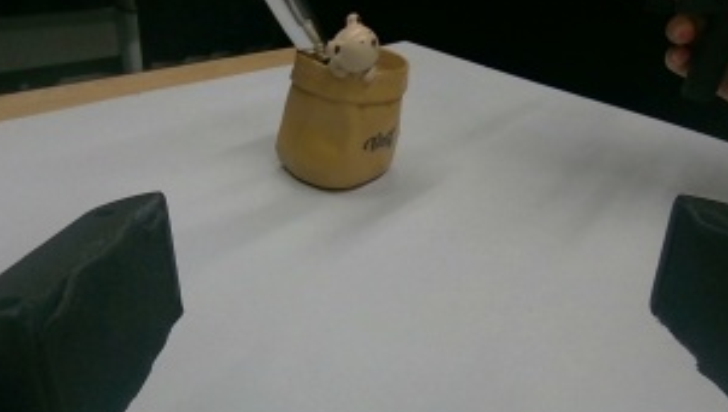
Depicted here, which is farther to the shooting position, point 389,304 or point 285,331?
point 389,304

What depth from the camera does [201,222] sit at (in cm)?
29.9

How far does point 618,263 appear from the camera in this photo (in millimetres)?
318

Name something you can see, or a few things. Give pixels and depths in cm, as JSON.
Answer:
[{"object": "small tan pouch-shaped holder", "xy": [336, 124], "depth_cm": 32.5}]

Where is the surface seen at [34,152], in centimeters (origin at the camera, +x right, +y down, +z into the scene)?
(-21.1, -3.4, 34.2)

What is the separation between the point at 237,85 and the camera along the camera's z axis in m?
0.497

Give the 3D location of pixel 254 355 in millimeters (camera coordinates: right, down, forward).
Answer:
(-46, 63, 219)

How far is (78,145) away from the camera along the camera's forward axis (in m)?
0.358

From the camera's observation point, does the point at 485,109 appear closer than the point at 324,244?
No

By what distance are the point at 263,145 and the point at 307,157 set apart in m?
0.072

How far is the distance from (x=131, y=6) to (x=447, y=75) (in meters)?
1.283

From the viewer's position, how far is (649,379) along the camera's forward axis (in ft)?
0.766

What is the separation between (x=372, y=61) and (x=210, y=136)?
0.155 meters

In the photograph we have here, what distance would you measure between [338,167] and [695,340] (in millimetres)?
269

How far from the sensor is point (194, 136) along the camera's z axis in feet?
1.295

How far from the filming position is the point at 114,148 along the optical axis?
1.192ft

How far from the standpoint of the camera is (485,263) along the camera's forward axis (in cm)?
30.0
